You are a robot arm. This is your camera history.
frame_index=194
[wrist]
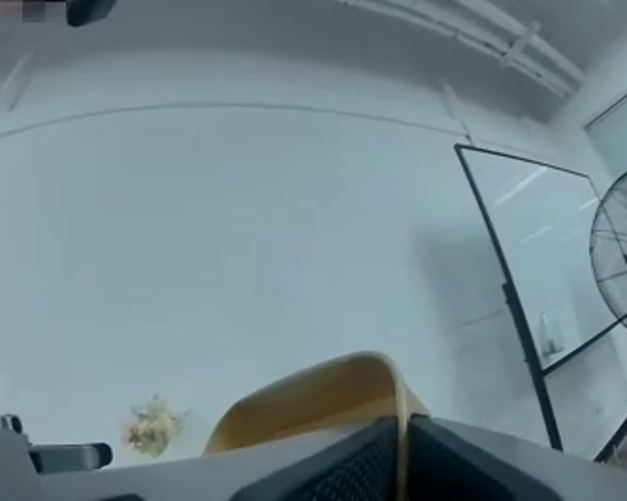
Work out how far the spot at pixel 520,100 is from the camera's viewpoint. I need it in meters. 2.04
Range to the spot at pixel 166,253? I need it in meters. 0.90
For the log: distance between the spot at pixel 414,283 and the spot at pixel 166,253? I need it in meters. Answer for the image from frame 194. 0.86
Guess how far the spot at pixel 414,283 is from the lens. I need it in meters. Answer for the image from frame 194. 1.02
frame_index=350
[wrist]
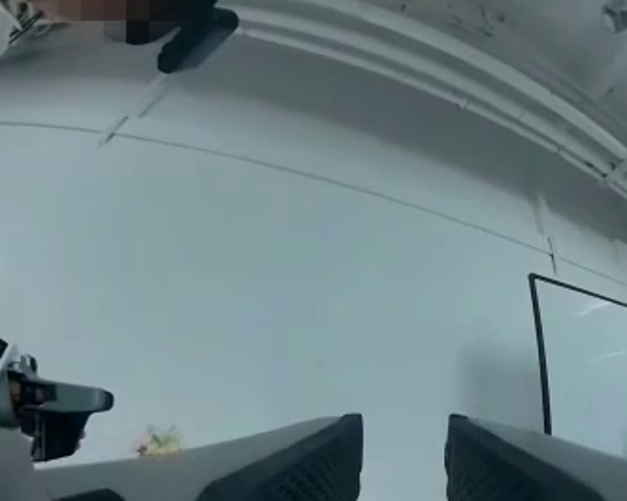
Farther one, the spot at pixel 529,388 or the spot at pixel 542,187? spot at pixel 542,187
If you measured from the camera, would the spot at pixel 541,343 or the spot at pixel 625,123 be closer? spot at pixel 541,343
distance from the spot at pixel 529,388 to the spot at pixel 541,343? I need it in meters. 0.39
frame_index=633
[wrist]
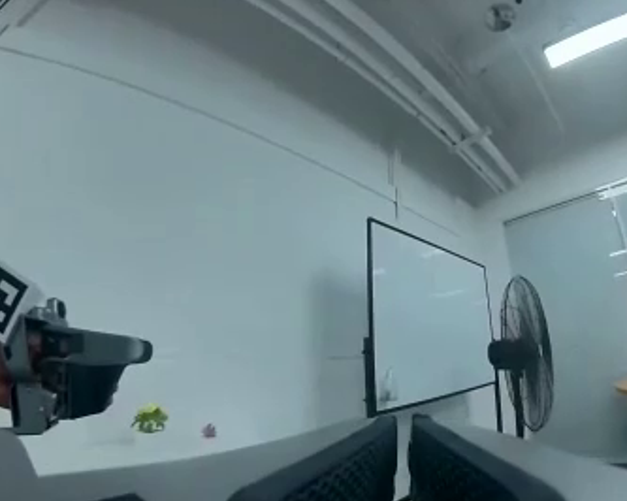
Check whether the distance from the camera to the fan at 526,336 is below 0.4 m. No.
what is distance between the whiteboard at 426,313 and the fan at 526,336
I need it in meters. 0.54
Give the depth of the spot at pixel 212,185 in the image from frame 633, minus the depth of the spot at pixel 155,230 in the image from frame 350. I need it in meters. 0.20
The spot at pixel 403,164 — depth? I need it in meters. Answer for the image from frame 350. 1.47
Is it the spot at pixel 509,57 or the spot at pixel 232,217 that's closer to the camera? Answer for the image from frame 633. spot at pixel 232,217
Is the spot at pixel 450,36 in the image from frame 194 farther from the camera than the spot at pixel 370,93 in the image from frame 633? No.
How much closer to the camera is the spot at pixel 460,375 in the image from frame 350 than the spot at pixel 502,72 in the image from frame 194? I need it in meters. 1.28
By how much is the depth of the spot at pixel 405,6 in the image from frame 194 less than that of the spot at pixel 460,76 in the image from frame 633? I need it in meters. 0.76
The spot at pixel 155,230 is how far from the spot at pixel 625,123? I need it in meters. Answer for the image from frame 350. 3.35
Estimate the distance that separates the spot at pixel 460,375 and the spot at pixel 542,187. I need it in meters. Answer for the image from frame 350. 1.63
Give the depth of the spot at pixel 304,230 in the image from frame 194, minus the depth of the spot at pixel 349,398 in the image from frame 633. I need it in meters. -0.32
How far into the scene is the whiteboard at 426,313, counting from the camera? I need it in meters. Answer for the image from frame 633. 1.38
